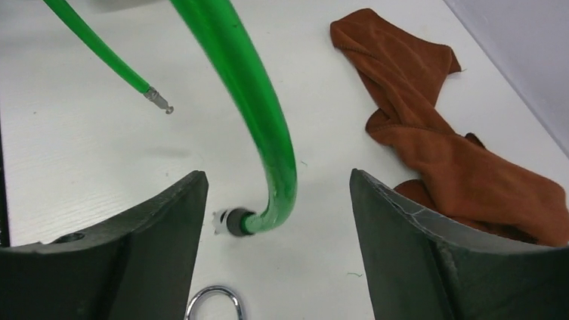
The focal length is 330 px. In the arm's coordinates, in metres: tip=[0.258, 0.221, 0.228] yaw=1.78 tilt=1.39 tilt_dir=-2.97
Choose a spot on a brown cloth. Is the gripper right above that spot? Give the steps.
Brown cloth: at (484, 191)
Spot straight below the gripper: (238, 254)
Offset right in the picture ~ 0.282 m
Offset up in the picture ~ 0.073 m
Picture right, in the arm's axes = (cos(yaw), sin(yaw)) = (cos(1.78), sin(1.78)) = (-0.208, 0.978)
Picture up, in the arm's axes = (-sin(yaw), cos(yaw)) = (-0.978, -0.208)
Move = offset right * picture right + offset up * picture up = 0.282 * (-0.208, 0.978) + 0.073 * (-0.978, -0.208) = (-0.130, 0.261) m
Goal = tip + move = (0.258, 0.221) + (-0.130, 0.261) = (0.128, 0.482) m
Length of the move = sqrt((-0.130)**2 + 0.261**2) = 0.292 m
Lined up (within 0.02 m)? 0.292 >= 0.02, so no
